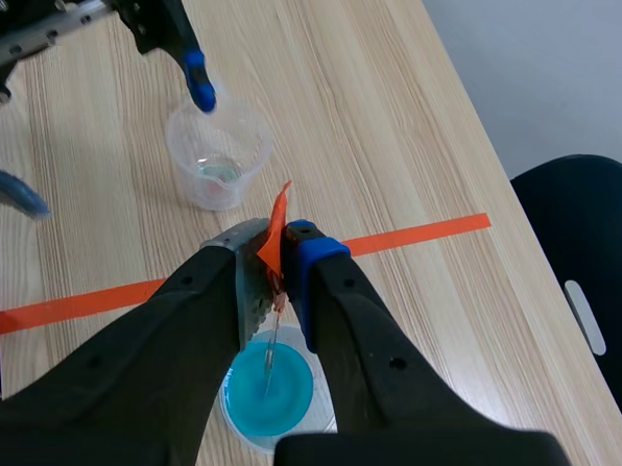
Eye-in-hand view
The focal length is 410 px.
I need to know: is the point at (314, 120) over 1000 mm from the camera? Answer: No
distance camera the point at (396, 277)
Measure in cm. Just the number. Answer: 47.0
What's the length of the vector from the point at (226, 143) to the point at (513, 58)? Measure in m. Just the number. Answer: 0.755
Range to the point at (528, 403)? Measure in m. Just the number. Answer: 0.459
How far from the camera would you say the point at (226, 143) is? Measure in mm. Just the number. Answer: 473
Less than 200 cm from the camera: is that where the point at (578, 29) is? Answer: Yes
